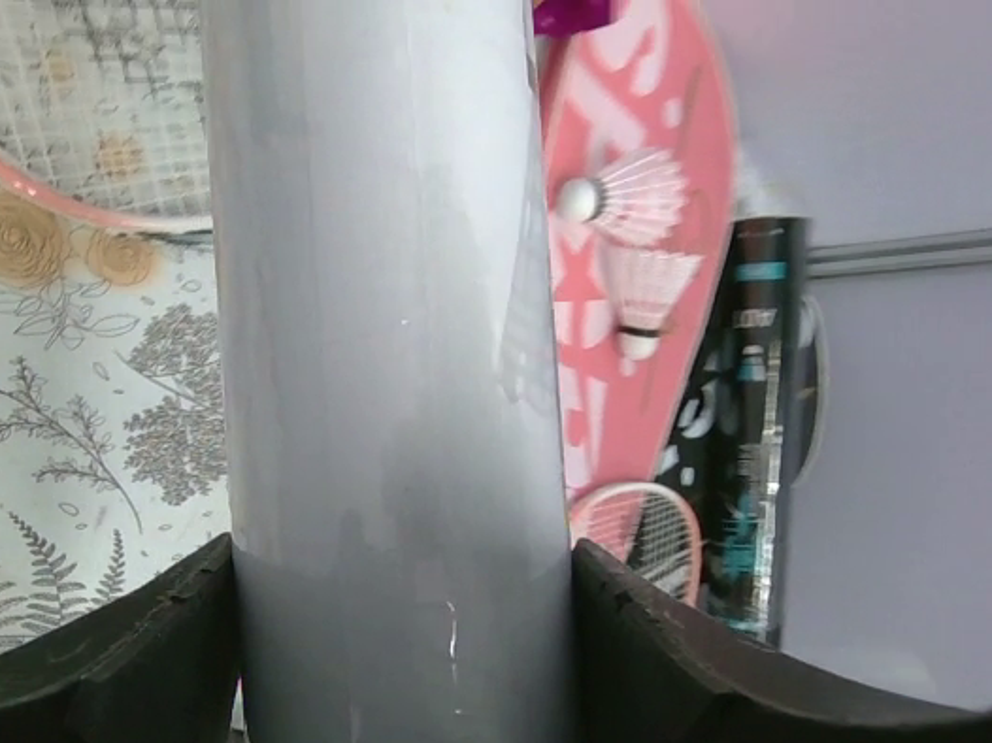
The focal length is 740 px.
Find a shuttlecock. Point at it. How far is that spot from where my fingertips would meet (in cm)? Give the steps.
Where the fingertips would meet: at (406, 555), depth ~ 14.9 cm
Shuttlecock: at (632, 198), depth ~ 46.6 cm
Forward = object depth - fingertip depth = 46.6 - 14.9 = 31.7 cm
Right of the fingertips ~ 14.0 cm
Down from the fingertips ~ -18.5 cm
Straight-line distance = sqrt(forward**2 + right**2 + down**2) = sqrt(31.7**2 + 14.0**2 + (-18.5)**2) = 39.3 cm
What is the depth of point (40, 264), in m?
0.29
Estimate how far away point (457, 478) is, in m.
0.11
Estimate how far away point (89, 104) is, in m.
0.30
